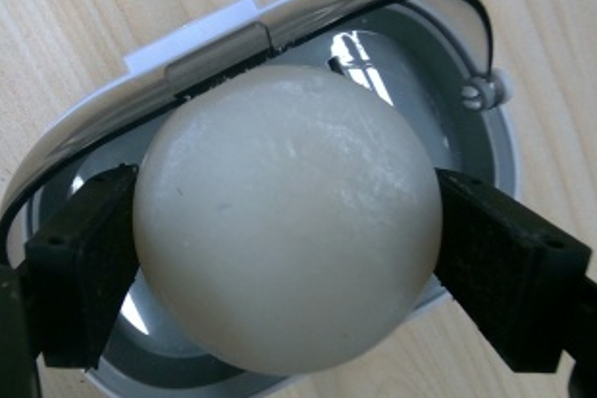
Looking through the camera, the white ball at column 285, row 216 is about eight centimetres away.
The breadth of the white ball at column 285, row 216 is about six centimetres.
